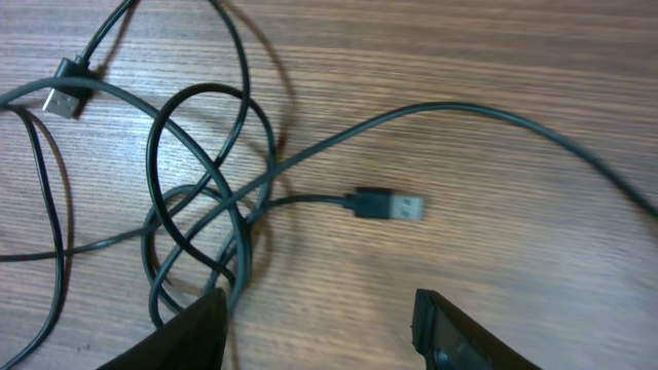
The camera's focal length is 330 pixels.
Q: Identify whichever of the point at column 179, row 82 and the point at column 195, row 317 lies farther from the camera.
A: The point at column 179, row 82.
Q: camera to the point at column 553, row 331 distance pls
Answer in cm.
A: About 14.7 centimetres.
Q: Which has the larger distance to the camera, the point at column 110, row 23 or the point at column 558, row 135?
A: The point at column 110, row 23.
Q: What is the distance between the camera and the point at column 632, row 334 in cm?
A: About 14.3 centimetres.
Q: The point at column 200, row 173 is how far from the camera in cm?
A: About 16.9 centimetres.
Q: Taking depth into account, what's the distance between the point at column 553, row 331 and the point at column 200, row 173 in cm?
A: About 18.1 centimetres.
